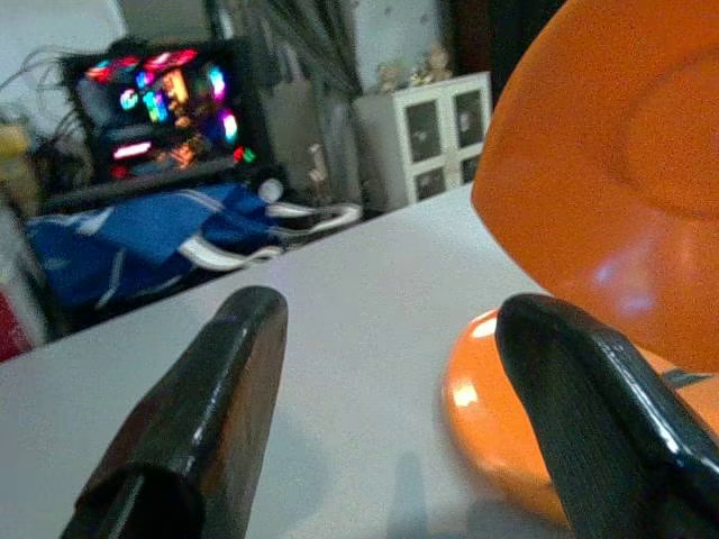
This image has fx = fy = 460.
Prompt: How far is the spot at pixel column 415, row 447 from me, looking through this camera? Reply in plain English.
Response: The distance between the lens and the spot at pixel column 415, row 447 is 297 millimeters.

Prompt: Would you say the spot at pixel column 617, row 398 is behind the spot at pixel column 531, row 408, depth-wise, from the camera's view? (yes/no)
Response: No.

Prompt: What distance separates the spot at pixel column 101, row 174 from the spot at pixel column 301, row 239? Reply in plain English.
Response: A string stretched from the spot at pixel column 101, row 174 to the spot at pixel column 301, row 239 would measure 537 millimeters.

Prompt: From where this photo was taken, how far away is the spot at pixel column 301, row 239? Reply in plain English.
Response: From the look of it, the spot at pixel column 301, row 239 is 817 millimeters from the camera.

Prompt: Give me the range from the camera to the spot at pixel column 161, row 58. Reply in plain English.
Response: From the look of it, the spot at pixel column 161, row 58 is 1012 millimeters from the camera.

Prompt: What distance separates the spot at pixel column 516, row 512 from the spot at pixel column 531, row 408? Reply in plain English.
Response: The distance from the spot at pixel column 516, row 512 to the spot at pixel column 531, row 408 is 189 millimeters.

Prompt: Need depth of the spot at pixel column 516, row 512 from the camera. Reply in plain English.
Response: The spot at pixel column 516, row 512 lies at roughly 243 millimeters from the camera.

Prompt: camera to the spot at pixel column 101, row 174 distance pls
Reply in plain English.
Response: In camera coordinates, the spot at pixel column 101, row 174 has a depth of 1012 millimeters.

